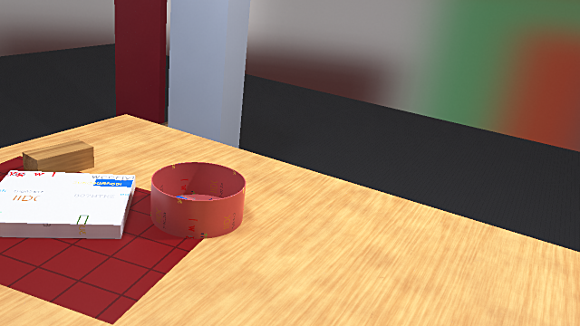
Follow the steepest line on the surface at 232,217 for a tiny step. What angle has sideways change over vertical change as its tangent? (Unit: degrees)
About 1 deg

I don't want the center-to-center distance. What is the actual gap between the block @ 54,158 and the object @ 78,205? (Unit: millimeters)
About 8 mm

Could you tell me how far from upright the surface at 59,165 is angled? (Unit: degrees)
About 0 deg

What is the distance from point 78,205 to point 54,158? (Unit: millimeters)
About 146 mm

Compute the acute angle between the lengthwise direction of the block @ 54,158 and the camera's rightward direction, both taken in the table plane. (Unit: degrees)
About 54 deg

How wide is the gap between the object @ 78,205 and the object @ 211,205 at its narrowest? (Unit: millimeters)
About 31 mm

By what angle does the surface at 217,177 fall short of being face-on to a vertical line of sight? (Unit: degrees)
About 90 deg

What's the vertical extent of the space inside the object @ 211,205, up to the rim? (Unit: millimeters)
About 54 mm

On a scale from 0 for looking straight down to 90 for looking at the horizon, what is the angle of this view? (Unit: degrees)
About 68 deg

